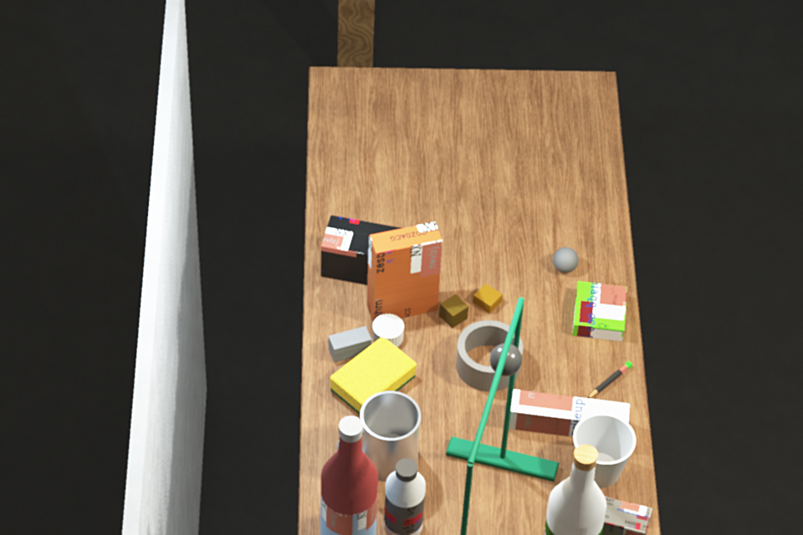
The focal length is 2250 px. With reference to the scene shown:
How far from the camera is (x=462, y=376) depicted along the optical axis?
3305 mm

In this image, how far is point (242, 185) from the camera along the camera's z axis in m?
4.766

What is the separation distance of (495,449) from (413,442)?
0.460ft

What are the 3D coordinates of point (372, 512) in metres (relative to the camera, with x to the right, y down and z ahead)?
(-0.039, 0.327, 3.004)

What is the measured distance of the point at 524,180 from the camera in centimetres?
357.0

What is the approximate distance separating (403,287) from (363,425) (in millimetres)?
280

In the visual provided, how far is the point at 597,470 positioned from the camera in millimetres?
3151

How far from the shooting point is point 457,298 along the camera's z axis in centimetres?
337.2

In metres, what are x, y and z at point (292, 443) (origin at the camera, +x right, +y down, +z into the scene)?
(-0.211, 0.341, 4.348)

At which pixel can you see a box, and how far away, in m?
(404,271), 3.297 m

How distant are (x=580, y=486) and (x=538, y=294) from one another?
57.4 cm

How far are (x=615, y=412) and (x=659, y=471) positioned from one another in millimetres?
1137

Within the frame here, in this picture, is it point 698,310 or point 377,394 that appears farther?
point 698,310

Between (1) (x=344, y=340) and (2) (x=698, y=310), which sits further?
(2) (x=698, y=310)

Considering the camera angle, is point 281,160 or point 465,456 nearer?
point 465,456

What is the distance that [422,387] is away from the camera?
3303mm

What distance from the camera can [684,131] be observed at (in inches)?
193.26

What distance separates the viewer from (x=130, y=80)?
16.245 ft
